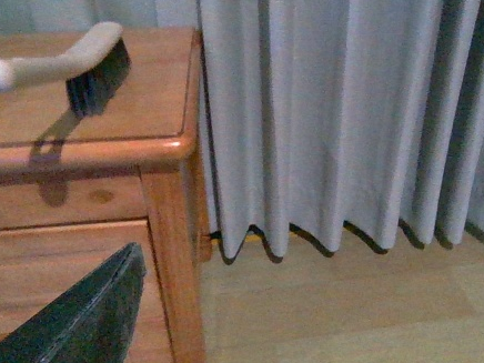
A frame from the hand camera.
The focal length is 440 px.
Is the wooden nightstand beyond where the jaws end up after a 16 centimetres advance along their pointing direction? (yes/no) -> Yes.
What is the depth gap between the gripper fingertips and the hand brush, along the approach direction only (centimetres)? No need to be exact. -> 36 centimetres.
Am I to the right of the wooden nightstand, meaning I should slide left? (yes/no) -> Yes.
